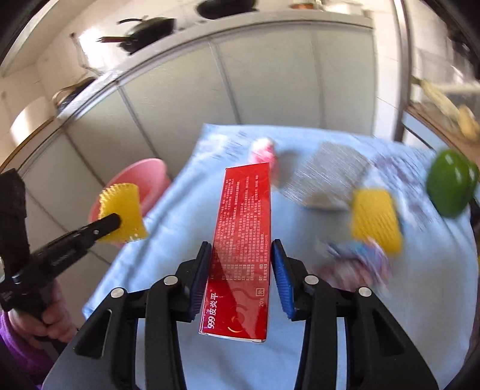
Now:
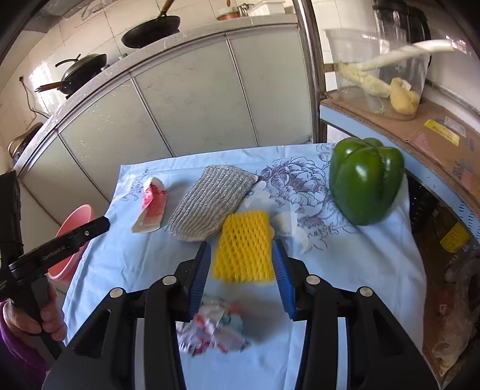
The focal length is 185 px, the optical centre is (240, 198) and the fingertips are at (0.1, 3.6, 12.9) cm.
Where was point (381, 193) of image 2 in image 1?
[463, 198]
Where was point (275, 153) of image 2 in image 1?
[381, 144]
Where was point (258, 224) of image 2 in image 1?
[386, 202]
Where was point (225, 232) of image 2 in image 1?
[360, 204]
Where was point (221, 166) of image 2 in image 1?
[338, 145]
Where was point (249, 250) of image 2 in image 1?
[383, 223]
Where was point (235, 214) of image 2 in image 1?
[360, 190]
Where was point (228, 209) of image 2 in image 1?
[351, 184]
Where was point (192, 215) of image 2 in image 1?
[319, 183]
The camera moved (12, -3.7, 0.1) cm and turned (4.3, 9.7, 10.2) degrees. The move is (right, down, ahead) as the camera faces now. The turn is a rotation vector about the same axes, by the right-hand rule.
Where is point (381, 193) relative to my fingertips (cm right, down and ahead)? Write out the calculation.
Match in image 1: (463, 198)
Lens distortion: too large to triangulate
Estimated depth ≈ 13.1 cm
Right of the camera ≈ 12.7 cm
Down from the camera ≈ -0.4 cm
Offset = (right, down, depth) - fingertips = (12.7, -0.4, 13.1) - (0.1, 3.6, 12.9) = (12.6, -4.0, 0.2) cm
Would closing now pinch that exact spot? no
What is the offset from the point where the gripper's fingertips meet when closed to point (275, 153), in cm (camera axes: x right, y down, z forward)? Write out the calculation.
Match in image 1: (381, 144)
Lens distortion: too large to triangulate
Estimated depth ≈ 26.8 cm
Right of the camera ≈ 5.2 cm
Down from the camera ≈ -6.7 cm
Offset = (right, down, depth) - fingertips = (5.2, -6.7, 26.8) - (0.1, 3.6, 12.9) = (5.1, -10.3, 13.9) cm
Would closing now pinch that exact spot? no
